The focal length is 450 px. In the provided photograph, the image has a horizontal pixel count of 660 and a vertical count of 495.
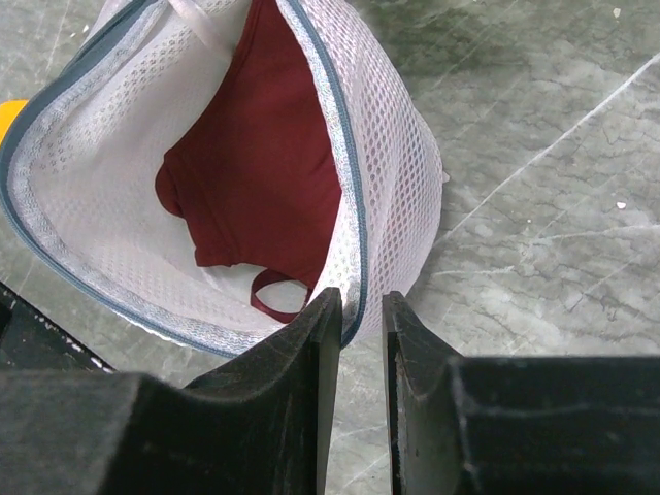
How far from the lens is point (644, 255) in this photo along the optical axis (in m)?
0.218

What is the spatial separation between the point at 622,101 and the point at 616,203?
0.056 m

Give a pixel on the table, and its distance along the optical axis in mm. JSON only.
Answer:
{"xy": [602, 206], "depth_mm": 227}

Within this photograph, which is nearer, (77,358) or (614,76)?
(614,76)

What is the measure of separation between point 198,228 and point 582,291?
0.208 m

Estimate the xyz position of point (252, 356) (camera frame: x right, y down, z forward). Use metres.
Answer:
(-0.015, 0.022, 0.091)

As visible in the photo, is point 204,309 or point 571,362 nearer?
point 571,362

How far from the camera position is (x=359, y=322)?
0.152 m

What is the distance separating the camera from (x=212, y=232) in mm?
246

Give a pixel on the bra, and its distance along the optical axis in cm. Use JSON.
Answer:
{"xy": [263, 175], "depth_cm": 24.5}

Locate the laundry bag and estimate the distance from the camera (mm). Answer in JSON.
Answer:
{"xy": [387, 156], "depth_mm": 165}

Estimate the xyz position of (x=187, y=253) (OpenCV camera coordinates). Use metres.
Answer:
(-0.073, 0.003, 0.241)

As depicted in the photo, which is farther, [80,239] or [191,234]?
[191,234]

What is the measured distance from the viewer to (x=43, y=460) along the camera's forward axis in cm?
3.2

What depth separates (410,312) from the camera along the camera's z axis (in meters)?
0.117

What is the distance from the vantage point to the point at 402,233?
0.176 meters

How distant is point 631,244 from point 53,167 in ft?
0.908

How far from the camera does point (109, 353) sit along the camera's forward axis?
1.120ft

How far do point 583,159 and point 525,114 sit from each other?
41 mm

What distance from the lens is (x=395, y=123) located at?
0.171 m
